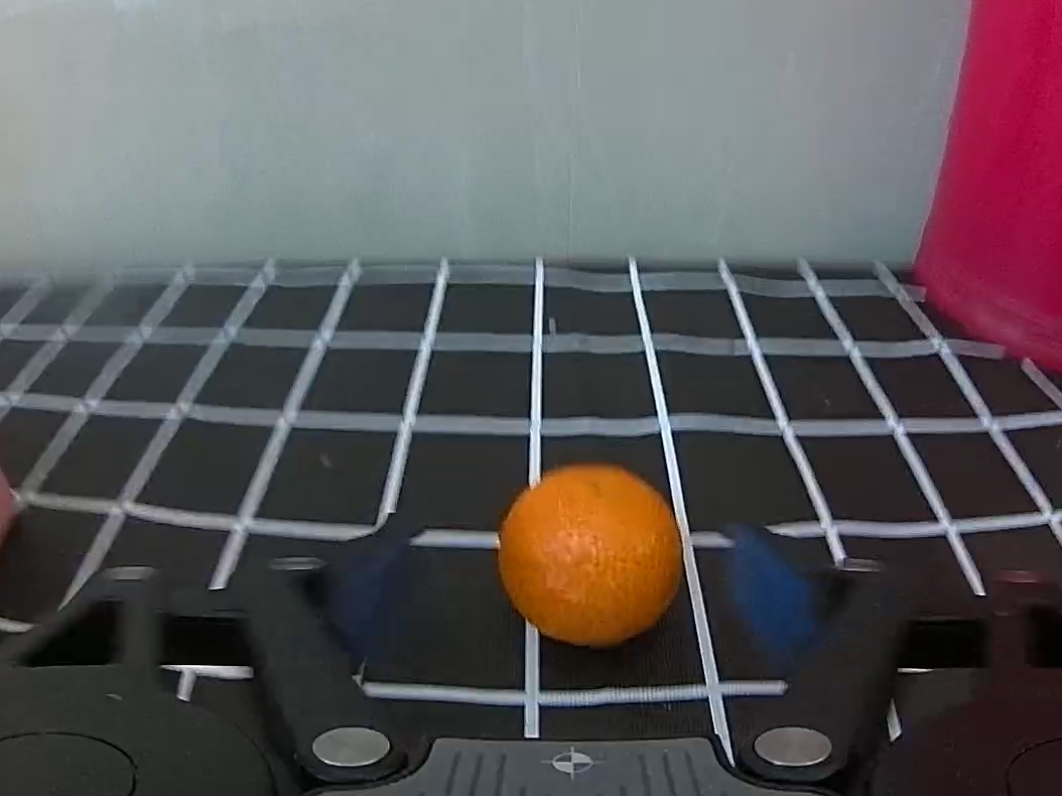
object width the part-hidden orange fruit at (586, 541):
4 cm
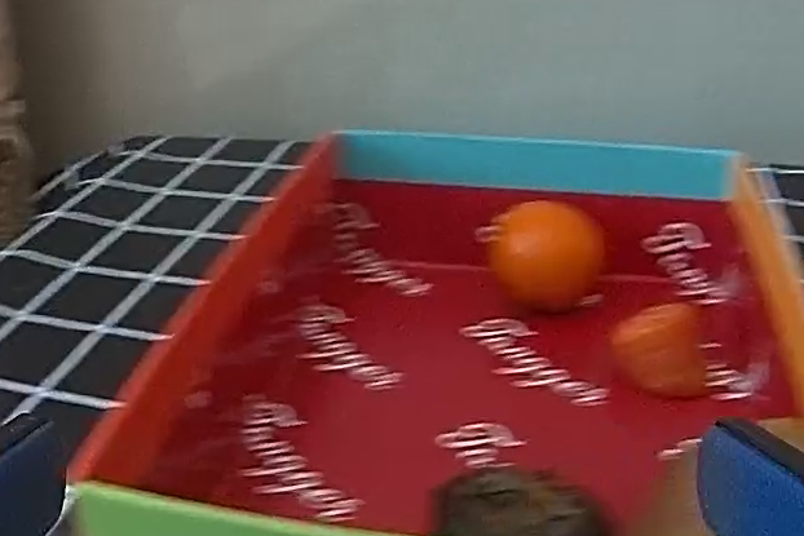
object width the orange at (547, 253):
4 cm
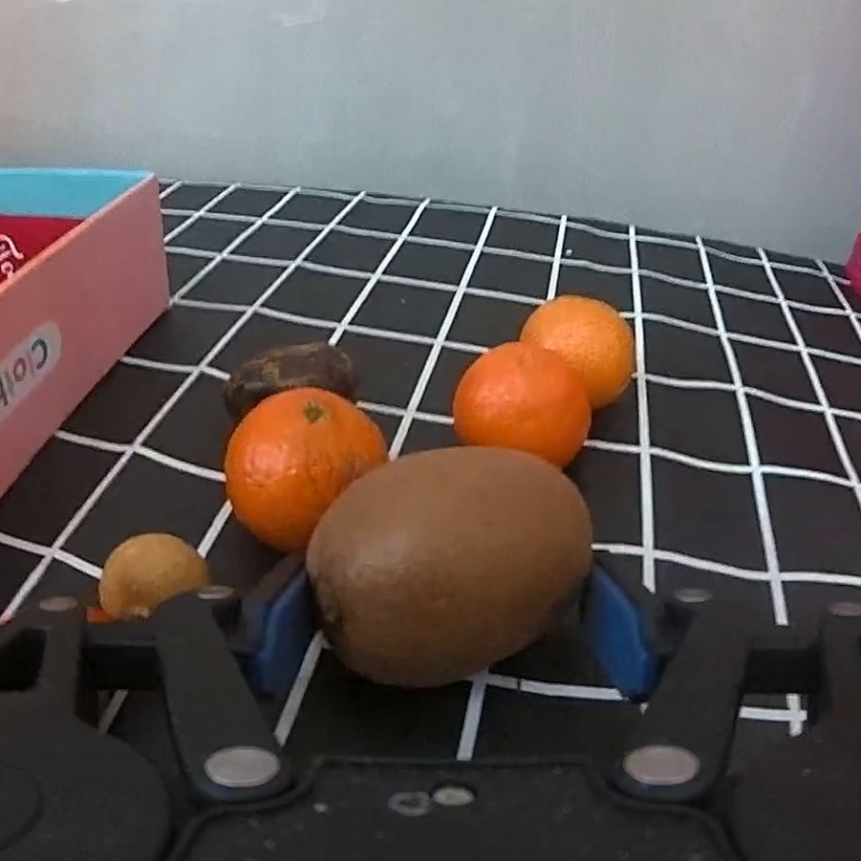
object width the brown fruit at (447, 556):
6 cm
